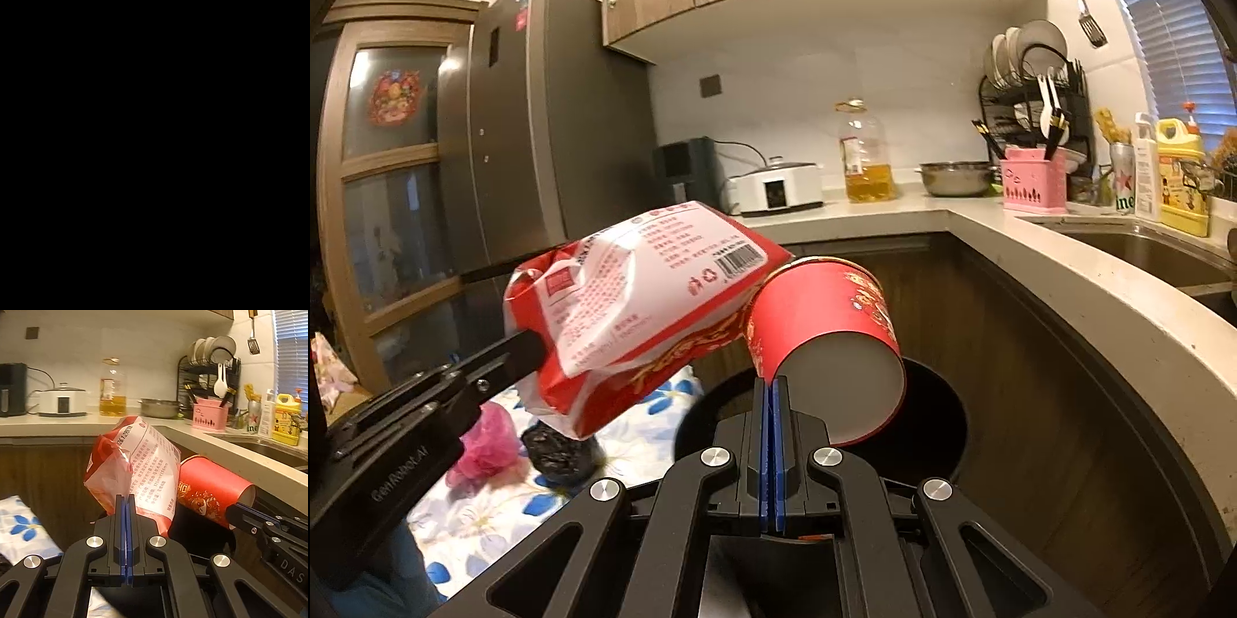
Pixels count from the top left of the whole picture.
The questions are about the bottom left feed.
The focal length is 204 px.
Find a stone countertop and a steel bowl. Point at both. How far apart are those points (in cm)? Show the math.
Stone countertop: pixel (60, 426), depth ≈ 75.2 cm
Steel bowl: pixel (159, 406), depth ≈ 116.8 cm
Offset across the image ≈ 48.0 cm
Depth offset = 116.8 - 75.2 = 41.6 cm
Straight-line distance = √(offset across the image² + depth offset²) = √(48.0² + 41.6²) = 63.5 cm
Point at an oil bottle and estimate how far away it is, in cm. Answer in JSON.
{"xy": [112, 388], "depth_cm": 109.5}
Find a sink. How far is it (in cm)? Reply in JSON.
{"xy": [281, 451], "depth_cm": 67.4}
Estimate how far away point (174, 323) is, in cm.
126.4
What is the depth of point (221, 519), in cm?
17.3
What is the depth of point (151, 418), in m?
1.148
